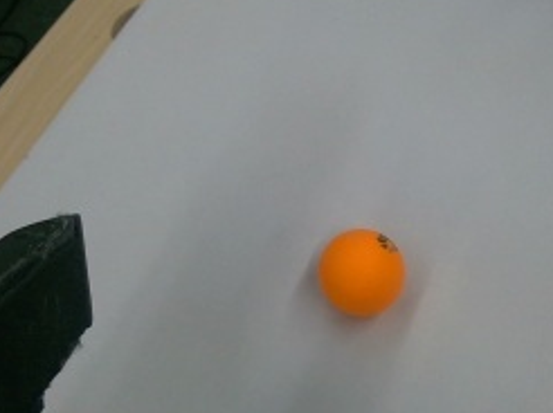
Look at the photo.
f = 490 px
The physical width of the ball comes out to 1.6 in.
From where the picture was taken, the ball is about 8.5 in away.
